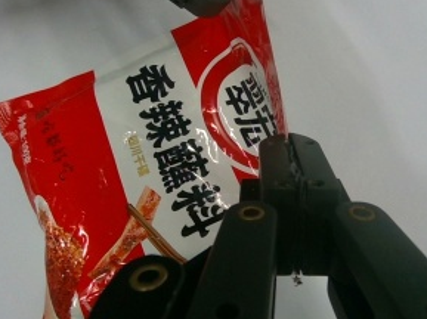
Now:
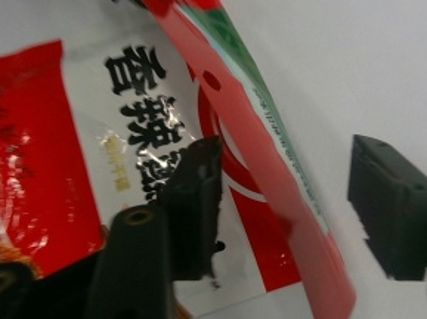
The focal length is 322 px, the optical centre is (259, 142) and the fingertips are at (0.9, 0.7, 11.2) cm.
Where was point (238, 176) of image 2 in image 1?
[238, 157]
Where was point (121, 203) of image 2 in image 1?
[143, 185]
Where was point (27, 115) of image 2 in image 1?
[68, 127]
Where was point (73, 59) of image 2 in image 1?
[102, 82]
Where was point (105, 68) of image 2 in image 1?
[127, 85]
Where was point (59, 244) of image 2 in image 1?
[93, 221]
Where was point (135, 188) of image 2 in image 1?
[153, 173]
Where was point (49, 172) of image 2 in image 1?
[85, 166]
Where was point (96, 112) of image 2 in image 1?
[121, 119]
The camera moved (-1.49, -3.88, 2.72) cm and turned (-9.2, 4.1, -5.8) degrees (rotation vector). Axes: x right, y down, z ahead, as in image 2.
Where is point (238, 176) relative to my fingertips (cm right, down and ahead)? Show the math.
In image 1: (238, 157)
Lens distortion: small
With the camera's turn undone = (238, 157) rotated by (9.2, -4.1, 5.8) degrees = (216, 102)
Parallax in y = 102 − 176 = -74 px
Pixels from centre = 102 − 142 = -40 px
Depth = (focal length × move down − pixels from centre × move ahead) / parallax = (322 × (-3.88) − (-40) × 2.72) / (-74) = (-1249.36 − (-108.8)) / (-74) = -1140.56 / (-74) = 15.4 cm
Right of the camera = (x − centre x) × depth / focal length = (238 − 259) × 15.4 / 322 = -1.0 cm
Down from the camera = (y − centre y) × depth / focal length = (176 − 142) × 15.4 / 322 = 1.6 cm
From the fingertips = (right, down, depth) − fingertips = (-1.0, 1.6, 15.4) − (0.9, 0.7, 11.2) = (-1.9, 0.9, 4.2) cm
Between the fingers? no
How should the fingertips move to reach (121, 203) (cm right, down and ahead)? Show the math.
In image 1: (143, 185)
Lens distortion: small
With the camera's turn undone = (143, 185) rotated by (9.2, -4.1, 5.8) degrees = (116, 120)
Parallax in y = 120 − 203 = -83 px
Pixels from centre = 120 − 142 = -22 px
Depth = (focal length × move down − pixels from centre × move ahead) / parallax = (322 × (-3.88) − (-22) × 2.72) / (-83) = (-1249.36 − (-59.84)) / (-83) = -1189.52 / (-83) = 14.3 cm
Right of the camera = (x − centre x) × depth / focal length = (121 − 259) × 14.3 / 322 = -6.1 cm
Down from the camera = (y − centre y) × depth / focal length = (203 − 142) × 14.3 / 322 = 2.7 cm
From the fingertips = (right, down, depth) − fingertips = (-6.1, 2.7, 14.3) − (0.9, 0.7, 11.2) = (-7.0, 2.0, 3.1) cm
Between the fingers? no
